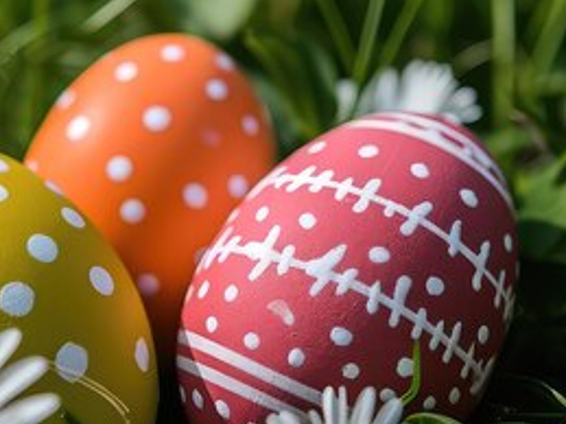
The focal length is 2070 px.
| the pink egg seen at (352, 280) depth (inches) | 11.0 |
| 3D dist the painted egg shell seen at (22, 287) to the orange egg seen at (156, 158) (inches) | 1.6 |
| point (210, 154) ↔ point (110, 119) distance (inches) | 0.6 |
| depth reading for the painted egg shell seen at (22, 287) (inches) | 10.8 |
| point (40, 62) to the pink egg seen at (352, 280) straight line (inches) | 4.0 |
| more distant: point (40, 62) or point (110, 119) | point (40, 62) |
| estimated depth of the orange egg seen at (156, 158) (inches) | 12.1 |
